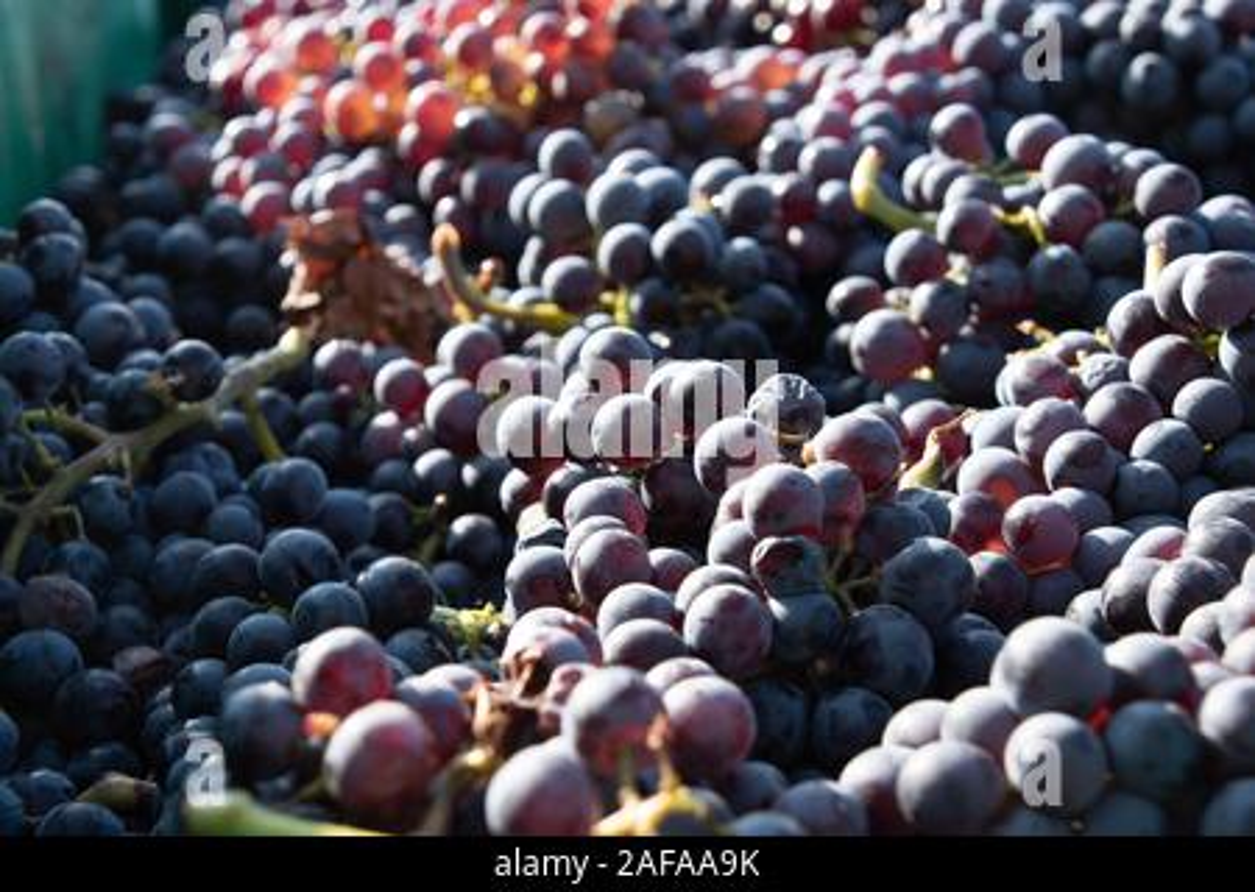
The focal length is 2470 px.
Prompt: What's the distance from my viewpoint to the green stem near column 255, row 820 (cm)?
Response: 29.8

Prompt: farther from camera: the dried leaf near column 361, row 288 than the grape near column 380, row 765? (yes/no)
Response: yes

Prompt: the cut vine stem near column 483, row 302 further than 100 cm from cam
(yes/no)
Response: no

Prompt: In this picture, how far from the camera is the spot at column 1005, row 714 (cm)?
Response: 31.3

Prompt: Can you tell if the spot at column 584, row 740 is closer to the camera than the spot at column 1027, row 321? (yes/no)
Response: yes

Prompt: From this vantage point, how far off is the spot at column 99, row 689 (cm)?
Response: 39.7

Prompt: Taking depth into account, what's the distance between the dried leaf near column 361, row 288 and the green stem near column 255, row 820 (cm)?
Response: 21.0

